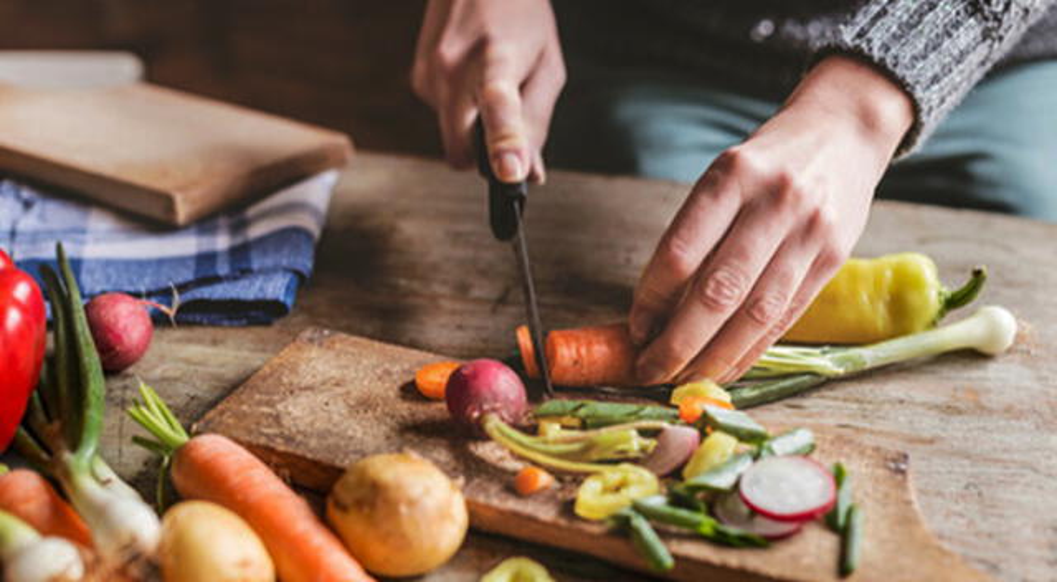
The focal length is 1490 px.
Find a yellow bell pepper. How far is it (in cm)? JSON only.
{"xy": [881, 301], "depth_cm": 85.7}
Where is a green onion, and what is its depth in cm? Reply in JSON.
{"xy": [81, 430], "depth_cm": 71.5}
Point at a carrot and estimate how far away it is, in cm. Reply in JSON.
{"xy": [585, 356], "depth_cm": 81.0}
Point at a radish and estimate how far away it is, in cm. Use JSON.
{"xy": [788, 488], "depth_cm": 69.0}
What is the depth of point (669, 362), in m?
0.787
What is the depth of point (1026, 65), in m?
1.055
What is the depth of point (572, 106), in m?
1.136
